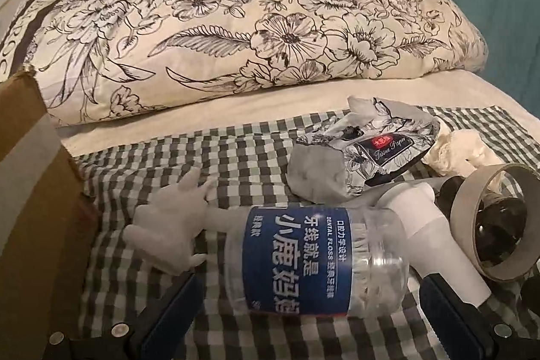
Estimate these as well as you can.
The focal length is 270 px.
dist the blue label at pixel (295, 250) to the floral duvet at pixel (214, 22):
31.9 cm
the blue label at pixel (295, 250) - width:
5.0 cm
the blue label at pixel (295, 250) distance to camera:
11.7 cm
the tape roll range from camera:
15.0 cm
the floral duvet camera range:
27.2 cm
